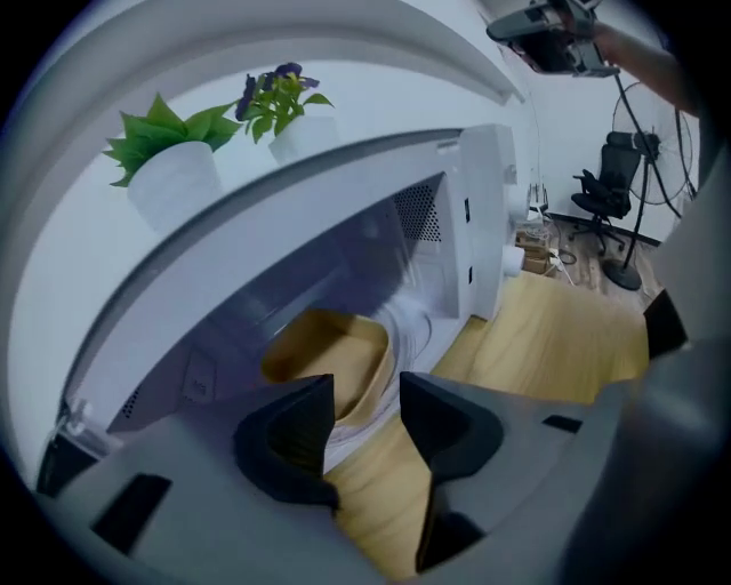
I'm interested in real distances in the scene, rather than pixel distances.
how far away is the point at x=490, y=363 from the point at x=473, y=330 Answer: Approximately 5.9 cm.
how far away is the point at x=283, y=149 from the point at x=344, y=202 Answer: Approximately 15.4 cm.
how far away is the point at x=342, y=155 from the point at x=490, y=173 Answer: Approximately 14.0 cm.
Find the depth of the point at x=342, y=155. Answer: It's about 6.8 cm away.
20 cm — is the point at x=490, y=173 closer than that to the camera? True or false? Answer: true
